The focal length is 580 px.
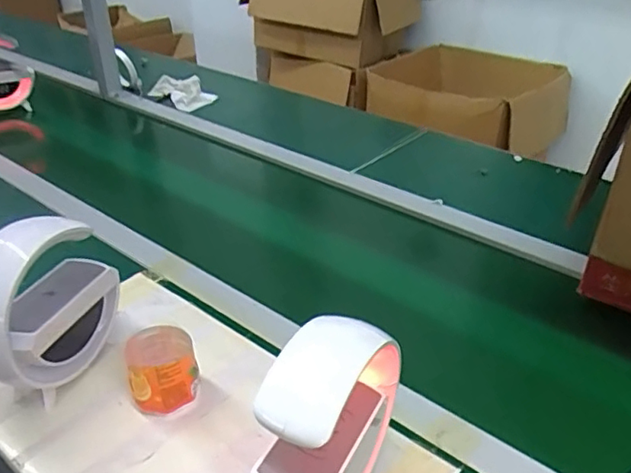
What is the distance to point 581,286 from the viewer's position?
0.684 m

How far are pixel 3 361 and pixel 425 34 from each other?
1.882m

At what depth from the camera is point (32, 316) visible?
523 millimetres

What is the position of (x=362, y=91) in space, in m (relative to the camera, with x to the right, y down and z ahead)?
(0.163, -0.502, 2.020)

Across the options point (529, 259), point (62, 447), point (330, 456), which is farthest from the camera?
point (529, 259)

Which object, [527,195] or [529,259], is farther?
[527,195]

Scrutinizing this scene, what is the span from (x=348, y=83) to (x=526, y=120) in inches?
25.69

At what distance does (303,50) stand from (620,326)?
1581mm

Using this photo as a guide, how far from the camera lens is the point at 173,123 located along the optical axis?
1186 millimetres

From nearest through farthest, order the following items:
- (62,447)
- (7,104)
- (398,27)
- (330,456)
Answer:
(330,456)
(62,447)
(7,104)
(398,27)

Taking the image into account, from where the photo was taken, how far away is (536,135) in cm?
183.1

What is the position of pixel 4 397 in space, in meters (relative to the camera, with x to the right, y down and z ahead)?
(-0.294, 0.152, 0.549)

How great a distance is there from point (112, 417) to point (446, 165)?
0.710 m

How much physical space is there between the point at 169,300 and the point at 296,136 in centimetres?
71.5

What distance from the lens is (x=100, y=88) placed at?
4.859 ft

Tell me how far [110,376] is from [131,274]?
6.98 inches

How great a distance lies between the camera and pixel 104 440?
19.98 inches

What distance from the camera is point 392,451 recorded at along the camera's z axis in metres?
0.502

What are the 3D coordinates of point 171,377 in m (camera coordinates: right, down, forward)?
(-0.126, 0.123, 0.510)

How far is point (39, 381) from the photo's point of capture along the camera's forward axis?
1.701 ft

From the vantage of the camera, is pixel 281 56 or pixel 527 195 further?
pixel 281 56

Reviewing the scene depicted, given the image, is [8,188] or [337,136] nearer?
[8,188]

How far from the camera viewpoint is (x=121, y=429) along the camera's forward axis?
1.694 feet
